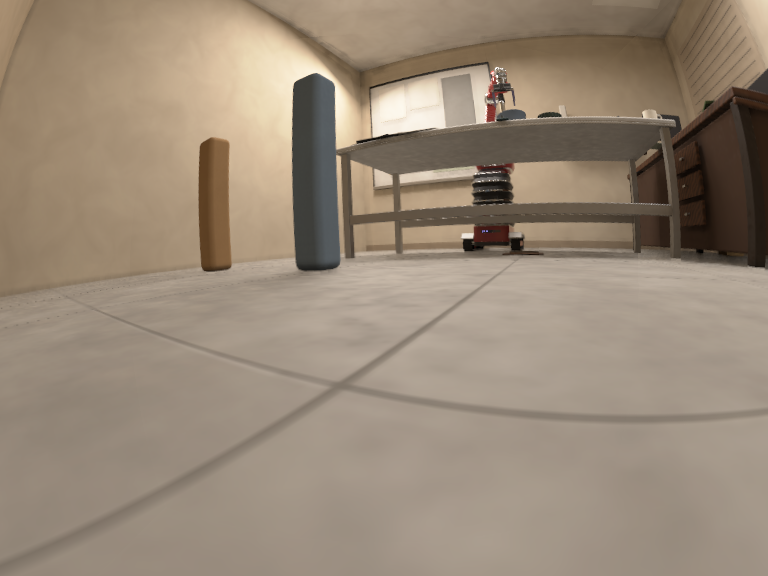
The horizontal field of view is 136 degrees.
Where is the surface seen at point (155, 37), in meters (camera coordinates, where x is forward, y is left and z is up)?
(1.643, 1.913, 2.098)

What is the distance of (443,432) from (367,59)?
532.1 cm

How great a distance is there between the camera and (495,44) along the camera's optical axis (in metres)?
3.47

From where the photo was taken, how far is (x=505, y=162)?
7.496 ft

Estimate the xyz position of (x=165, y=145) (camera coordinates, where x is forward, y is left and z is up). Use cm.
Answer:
(200.4, 174.6, 113.9)

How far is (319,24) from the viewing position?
3084mm

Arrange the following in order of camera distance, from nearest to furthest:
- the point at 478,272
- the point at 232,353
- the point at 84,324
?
the point at 232,353
the point at 84,324
the point at 478,272

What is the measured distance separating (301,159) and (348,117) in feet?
12.77

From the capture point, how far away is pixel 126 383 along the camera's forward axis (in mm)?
154

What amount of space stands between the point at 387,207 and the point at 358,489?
15.395ft

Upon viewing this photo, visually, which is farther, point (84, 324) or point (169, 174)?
point (169, 174)

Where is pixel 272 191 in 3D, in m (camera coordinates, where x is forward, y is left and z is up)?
(3.134, 1.159, 1.003)

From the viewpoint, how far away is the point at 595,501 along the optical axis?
2.58 inches

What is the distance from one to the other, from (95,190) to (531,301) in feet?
8.43

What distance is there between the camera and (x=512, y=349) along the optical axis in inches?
8.17

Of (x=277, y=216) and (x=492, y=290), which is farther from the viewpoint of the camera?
(x=277, y=216)

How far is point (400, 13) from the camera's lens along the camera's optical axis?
2959 mm

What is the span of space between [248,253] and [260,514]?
122.92 inches

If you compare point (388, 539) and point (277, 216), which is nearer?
point (388, 539)

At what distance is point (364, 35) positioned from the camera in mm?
3430

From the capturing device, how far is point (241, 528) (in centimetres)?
6.6

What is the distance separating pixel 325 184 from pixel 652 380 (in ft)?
3.40

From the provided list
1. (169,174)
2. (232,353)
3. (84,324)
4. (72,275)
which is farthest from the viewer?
(169,174)
